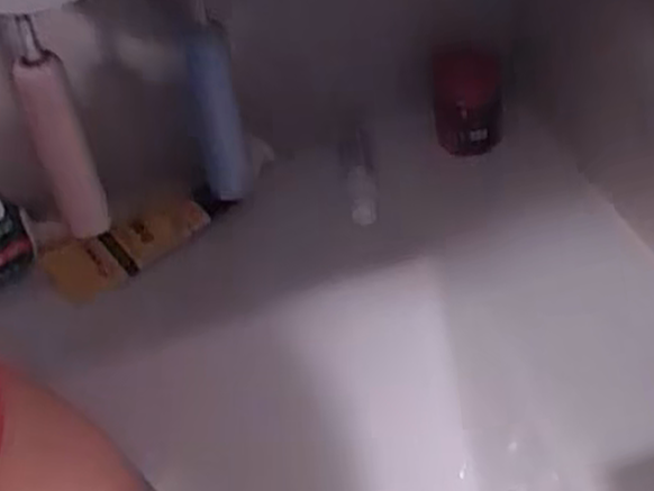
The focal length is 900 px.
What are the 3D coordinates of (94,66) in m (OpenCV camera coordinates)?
(-0.158, -0.123, 0.631)

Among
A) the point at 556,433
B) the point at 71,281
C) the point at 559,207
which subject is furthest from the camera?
the point at 559,207

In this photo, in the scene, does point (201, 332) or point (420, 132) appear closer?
point (201, 332)

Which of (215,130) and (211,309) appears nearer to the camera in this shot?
(211,309)

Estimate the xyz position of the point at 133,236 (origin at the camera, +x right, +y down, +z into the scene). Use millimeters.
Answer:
(-130, -7, 628)

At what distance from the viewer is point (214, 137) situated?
699mm

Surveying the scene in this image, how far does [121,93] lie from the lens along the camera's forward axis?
64.9 centimetres

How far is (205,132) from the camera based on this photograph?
0.69 m

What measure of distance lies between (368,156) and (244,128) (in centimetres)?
10.2

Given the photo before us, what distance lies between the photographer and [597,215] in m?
0.68

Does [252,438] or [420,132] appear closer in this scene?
[252,438]

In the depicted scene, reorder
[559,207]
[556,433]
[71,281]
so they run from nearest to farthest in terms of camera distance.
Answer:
[556,433] < [71,281] < [559,207]

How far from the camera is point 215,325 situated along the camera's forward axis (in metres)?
0.60

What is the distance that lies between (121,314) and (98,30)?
18.6cm

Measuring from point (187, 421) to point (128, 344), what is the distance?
0.06m

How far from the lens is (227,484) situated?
2.025 feet

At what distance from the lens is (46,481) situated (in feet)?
1.05

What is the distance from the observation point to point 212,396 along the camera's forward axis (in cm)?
60.6

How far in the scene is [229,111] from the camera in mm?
674

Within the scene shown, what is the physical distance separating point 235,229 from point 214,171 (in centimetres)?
11.2

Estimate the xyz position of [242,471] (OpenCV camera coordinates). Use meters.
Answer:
(-0.054, 0.148, 0.615)

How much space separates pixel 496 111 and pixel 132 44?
278 mm

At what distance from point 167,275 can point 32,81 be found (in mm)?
166
